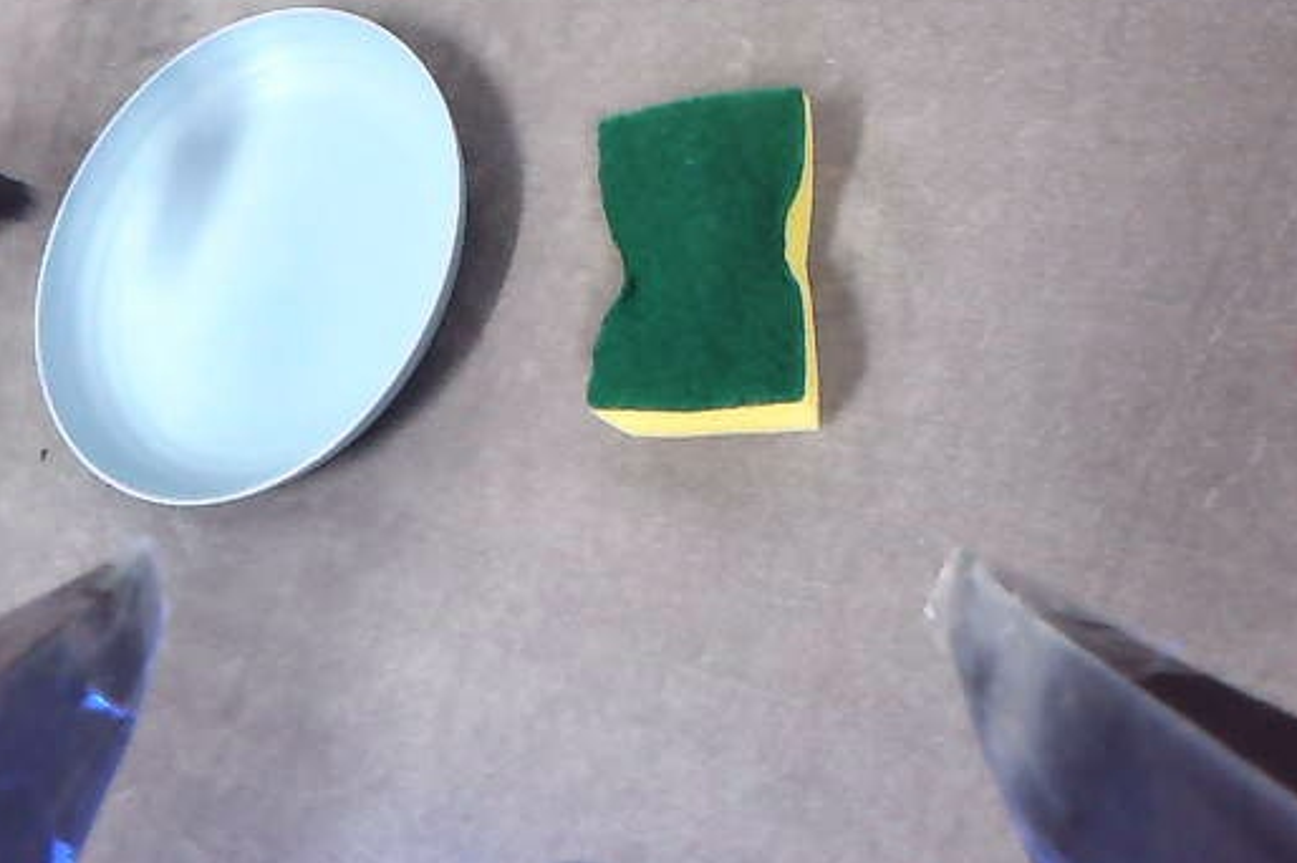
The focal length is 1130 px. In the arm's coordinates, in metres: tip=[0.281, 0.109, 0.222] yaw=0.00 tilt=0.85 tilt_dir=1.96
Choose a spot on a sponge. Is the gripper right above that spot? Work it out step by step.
Sponge: pixel (705, 346)
Spot straight below the gripper: (864, 737)
Offset right in the picture ≈ -0.029 m
Offset up in the picture ≈ 0.106 m
Picture right, in the arm's axes = (cos(yaw), sin(yaw)) = (cos(0.00), sin(0.00)) = (1.000, 0.000)
Picture up, in the arm's axes = (-sin(yaw), cos(yaw)) = (0.000, 1.000)
Move = offset right * picture right + offset up * picture up = -0.029 * (1.000, 0.000) + 0.106 * (0.000, 1.000) = (-0.029, 0.106) m
Goal = tip + move = (0.281, 0.109) + (-0.029, 0.106) = (0.252, 0.215) m
Length of the move = sqrt((-0.029)^2 + 0.106^2) = 0.110 m
Lined up (within 0.02 m)? 0.110 >= 0.02, so no
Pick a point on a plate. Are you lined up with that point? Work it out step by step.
Plate: pixel (256, 240)
Spot straight below the gripper: (864, 737)
Offset right in the picture ≈ -0.222 m
Offset up in the picture ≈ 0.197 m
Picture right, in the arm's axes = (cos(yaw), sin(yaw)) = (cos(0.00), sin(0.00)) = (1.000, 0.000)
Picture up, in the arm's axes = (-sin(yaw), cos(yaw)) = (0.000, 1.000)
Move = offset right * picture right + offset up * picture up = -0.222 * (1.000, 0.000) + 0.197 * (0.000, 1.000) = (-0.222, 0.197) m
Goal = tip + move = (0.281, 0.109) + (-0.222, 0.197) = (0.059, 0.306) m
Length of the move = sqrt((-0.222)^2 + 0.197^2) = 0.297 m
Lined up (within 0.02 m)? 0.297 >= 0.02, so no
